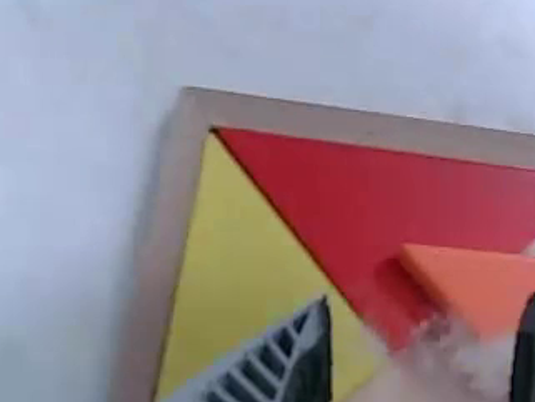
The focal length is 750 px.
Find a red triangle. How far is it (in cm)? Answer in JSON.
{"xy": [352, 201], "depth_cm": 18.2}
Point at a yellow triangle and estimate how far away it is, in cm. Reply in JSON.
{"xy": [249, 274], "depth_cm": 17.4}
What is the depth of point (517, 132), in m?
0.201
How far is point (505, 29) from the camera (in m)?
0.212
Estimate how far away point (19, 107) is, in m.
0.187
